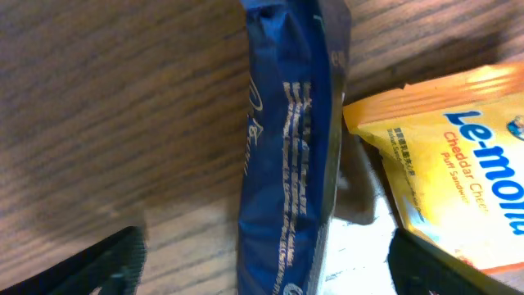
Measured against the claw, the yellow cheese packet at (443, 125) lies right.
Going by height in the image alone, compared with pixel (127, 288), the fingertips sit higher.
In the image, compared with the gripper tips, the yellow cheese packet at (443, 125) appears higher.
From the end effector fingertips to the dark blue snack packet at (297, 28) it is 3 in.
